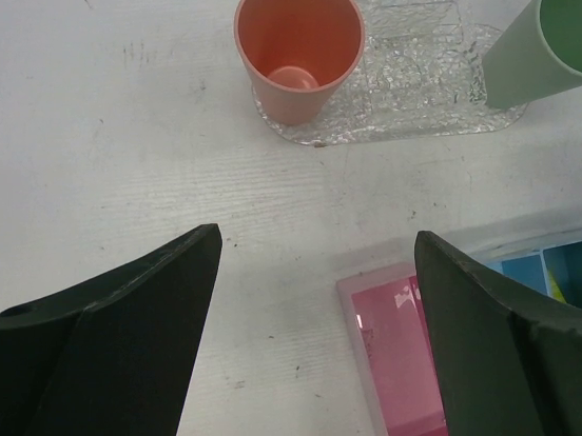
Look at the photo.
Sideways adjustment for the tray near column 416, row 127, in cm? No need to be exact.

right 9 cm

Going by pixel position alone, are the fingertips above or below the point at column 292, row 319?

above

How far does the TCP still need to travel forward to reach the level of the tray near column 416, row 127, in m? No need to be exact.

0.23 m

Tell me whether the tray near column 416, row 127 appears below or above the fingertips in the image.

above

